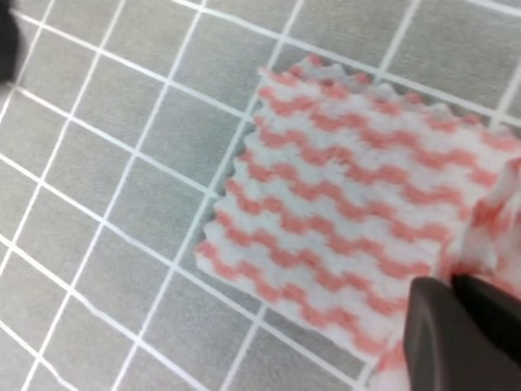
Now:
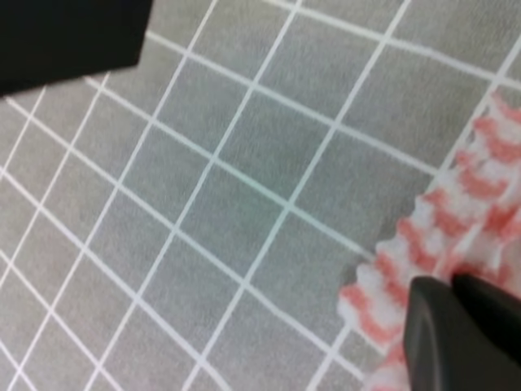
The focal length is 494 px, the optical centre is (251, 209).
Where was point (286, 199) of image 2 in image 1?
[133, 146]
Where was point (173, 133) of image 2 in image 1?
[34, 96]
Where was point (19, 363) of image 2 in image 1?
out of view
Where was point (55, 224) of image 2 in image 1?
out of view
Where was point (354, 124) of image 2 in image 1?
[182, 81]
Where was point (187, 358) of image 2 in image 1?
[59, 290]
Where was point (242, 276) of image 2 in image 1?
[102, 215]
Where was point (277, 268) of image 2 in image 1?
[128, 204]
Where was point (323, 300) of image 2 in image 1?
[165, 225]
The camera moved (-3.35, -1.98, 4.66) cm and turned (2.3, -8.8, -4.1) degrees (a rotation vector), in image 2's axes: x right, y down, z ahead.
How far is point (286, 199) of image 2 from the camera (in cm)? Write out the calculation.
In image 1: (133, 146)
Lens distortion: small
Corrected for the turn = (133, 146) rotated by (-2.3, 8.8, 4.1) degrees = (215, 162)
Disparity in x = 215 - 286 = -71 px
Pixels from centre = 215 - 251 = -36 px
Depth = (focal length * move right - pixels from centre * move ahead) / disparity = (494 * (-3.35) - (-36) * 4.66) / (-71) = (-1654.9 - (-167.76)) / (-71) = -1487.14 / (-71) = 20.9 cm
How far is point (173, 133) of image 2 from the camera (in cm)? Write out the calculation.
In image 1: (34, 96)
Lens distortion: small
Corrected for the turn = (34, 96) rotated by (-2.3, 8.8, 4.1) degrees = (128, 110)
Disparity in x = 128 - 173 = -45 px
Pixels from centre = 128 - 251 = -123 px
Depth = (focal length * move right - pixels from centre * move ahead) / disparity = (494 * (-3.35) - (-123) * 4.66) / (-45) = (-1654.9 - (-573.18)) / (-45) = -1081.72 / (-45) = 24.0 cm
